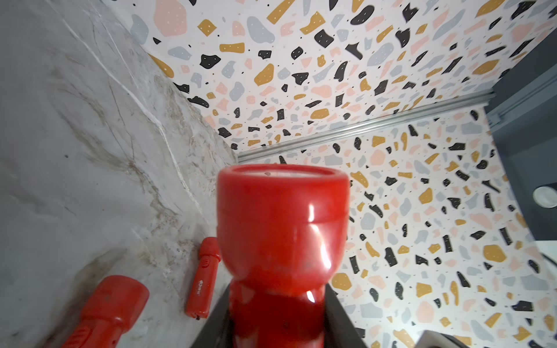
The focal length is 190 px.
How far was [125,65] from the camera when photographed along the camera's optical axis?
283 mm

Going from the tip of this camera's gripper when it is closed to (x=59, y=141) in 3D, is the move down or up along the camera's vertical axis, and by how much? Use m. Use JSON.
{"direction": "up", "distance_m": 0.086}

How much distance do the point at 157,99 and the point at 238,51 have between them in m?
0.185

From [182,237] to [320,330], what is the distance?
316mm

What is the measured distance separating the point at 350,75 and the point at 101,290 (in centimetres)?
61.0

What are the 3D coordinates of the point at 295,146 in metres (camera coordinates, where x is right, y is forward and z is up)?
(0.079, 0.776, 0.130)

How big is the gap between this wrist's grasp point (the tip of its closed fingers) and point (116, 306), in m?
0.163

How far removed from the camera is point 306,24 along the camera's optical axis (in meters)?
0.378

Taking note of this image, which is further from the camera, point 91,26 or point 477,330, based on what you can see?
point 477,330

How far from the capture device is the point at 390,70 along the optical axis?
1.745ft

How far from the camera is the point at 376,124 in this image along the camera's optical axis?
2.425 feet

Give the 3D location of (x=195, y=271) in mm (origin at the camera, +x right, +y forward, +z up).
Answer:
(-143, 350, -152)

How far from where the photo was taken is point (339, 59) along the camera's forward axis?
467 millimetres

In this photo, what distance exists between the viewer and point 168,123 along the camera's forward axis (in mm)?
357

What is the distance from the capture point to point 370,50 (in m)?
0.458

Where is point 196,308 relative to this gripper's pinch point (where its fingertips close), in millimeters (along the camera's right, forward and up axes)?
(-120, 203, -132)

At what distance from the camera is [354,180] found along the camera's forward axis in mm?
740

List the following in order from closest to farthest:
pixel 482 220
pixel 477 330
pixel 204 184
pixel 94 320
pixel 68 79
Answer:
1. pixel 94 320
2. pixel 68 79
3. pixel 204 184
4. pixel 477 330
5. pixel 482 220

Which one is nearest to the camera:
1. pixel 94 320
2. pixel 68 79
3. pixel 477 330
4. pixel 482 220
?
pixel 94 320

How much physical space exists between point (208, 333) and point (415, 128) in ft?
2.969

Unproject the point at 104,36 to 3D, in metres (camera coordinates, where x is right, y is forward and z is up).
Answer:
(-0.225, 0.256, 0.179)

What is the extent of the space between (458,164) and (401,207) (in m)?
0.256

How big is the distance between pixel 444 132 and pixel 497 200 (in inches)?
10.76

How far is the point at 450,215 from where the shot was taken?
67.4cm

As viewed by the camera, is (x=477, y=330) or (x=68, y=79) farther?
(x=477, y=330)

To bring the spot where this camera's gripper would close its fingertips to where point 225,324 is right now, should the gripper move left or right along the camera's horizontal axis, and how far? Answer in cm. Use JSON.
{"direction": "left", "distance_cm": 1.8}

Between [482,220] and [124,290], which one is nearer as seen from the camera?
[124,290]
